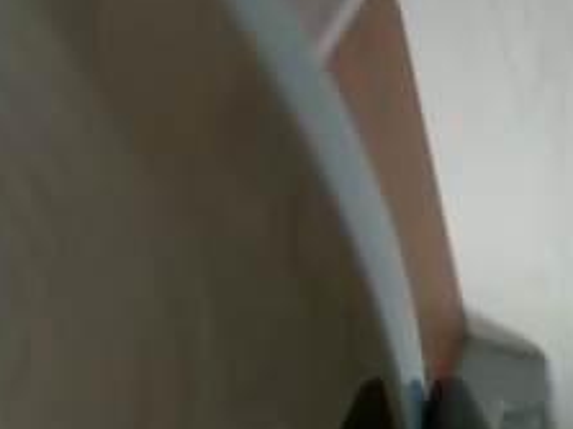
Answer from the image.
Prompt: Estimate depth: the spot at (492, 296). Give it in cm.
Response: 91.6 centimetres

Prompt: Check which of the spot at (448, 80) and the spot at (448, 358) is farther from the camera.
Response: the spot at (448, 358)

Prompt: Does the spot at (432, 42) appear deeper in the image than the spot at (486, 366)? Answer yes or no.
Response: no

